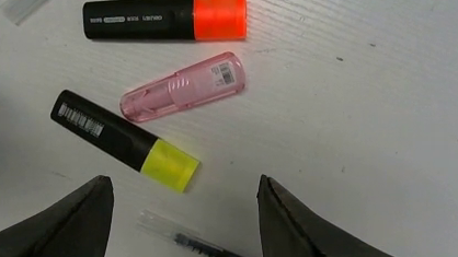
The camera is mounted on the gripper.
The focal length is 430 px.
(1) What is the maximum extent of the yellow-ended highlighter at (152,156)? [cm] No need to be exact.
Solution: 10cm
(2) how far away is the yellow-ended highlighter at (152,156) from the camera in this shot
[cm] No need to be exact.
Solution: 29cm
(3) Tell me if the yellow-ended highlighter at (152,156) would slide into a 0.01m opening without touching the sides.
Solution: No
